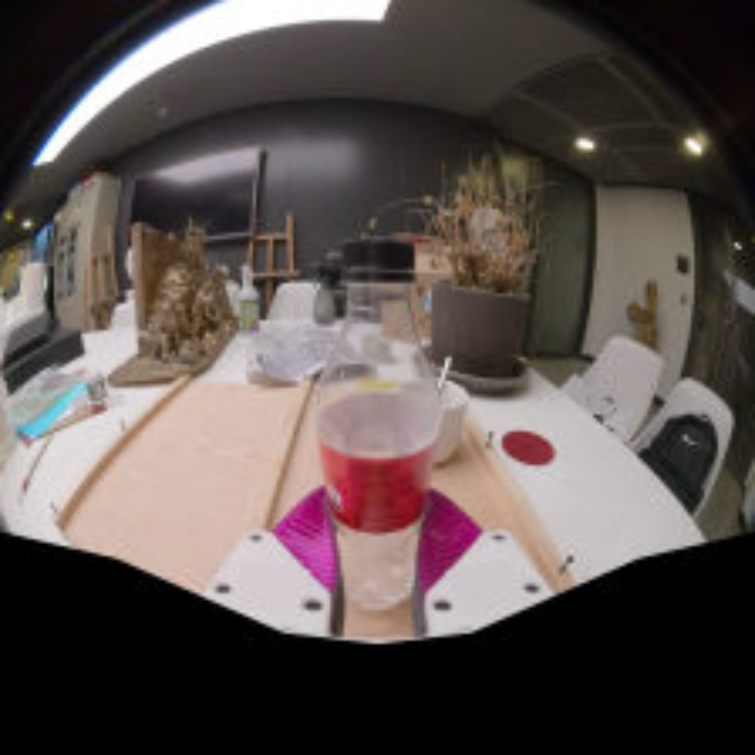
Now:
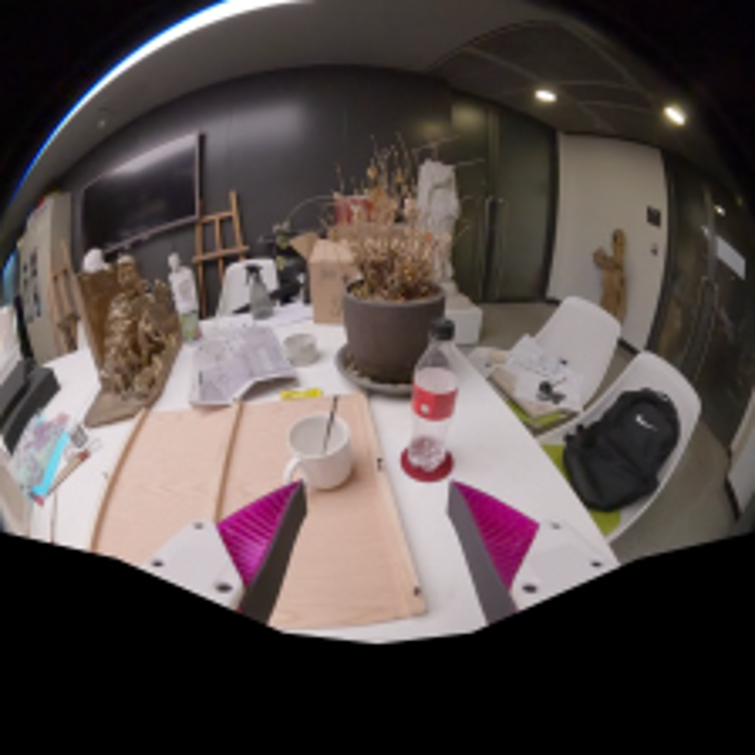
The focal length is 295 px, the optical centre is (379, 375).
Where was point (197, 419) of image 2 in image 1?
[255, 392]
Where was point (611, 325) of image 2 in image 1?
[655, 361]
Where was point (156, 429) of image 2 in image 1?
[201, 396]
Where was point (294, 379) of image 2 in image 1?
[372, 370]
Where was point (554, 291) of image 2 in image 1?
[588, 348]
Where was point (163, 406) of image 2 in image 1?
[211, 377]
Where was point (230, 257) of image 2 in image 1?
[281, 279]
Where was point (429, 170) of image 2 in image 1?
[481, 215]
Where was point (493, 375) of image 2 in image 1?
hidden
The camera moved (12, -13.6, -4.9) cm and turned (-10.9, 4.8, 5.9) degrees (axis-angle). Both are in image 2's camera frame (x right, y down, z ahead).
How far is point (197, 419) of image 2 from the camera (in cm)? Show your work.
Same point in image 1: (255, 392)
Lens distortion: too large to triangulate
Estimated depth ≈ 55.3 cm
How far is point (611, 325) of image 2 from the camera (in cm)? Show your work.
Same point in image 1: (655, 361)
Lens distortion: too large to triangulate
Estimated depth ≈ 93.8 cm
